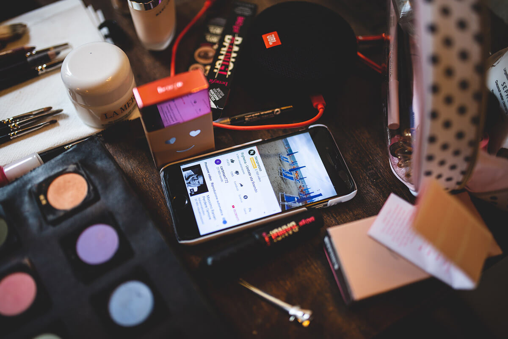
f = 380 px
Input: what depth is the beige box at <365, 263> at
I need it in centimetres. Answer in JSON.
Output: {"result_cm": 26.2}
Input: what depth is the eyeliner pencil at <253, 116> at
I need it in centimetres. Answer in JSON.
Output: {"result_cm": 33.5}
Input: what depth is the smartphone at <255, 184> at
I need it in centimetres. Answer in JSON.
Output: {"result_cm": 30.3}
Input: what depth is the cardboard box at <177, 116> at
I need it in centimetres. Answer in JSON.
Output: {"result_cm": 27.1}
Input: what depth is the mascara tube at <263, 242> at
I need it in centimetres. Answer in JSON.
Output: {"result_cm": 27.2}
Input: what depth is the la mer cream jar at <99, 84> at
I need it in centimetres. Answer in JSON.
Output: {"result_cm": 27.8}
